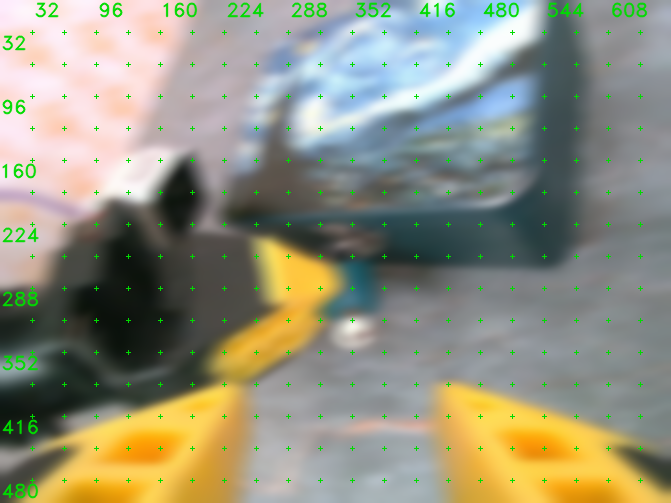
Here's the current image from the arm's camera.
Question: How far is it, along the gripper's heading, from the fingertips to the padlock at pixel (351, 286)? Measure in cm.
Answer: 9.2

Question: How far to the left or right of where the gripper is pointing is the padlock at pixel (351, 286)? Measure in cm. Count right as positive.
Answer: 0.5

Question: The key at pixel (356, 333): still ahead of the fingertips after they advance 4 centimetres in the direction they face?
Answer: Yes

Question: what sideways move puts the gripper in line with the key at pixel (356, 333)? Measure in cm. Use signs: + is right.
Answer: 0.7

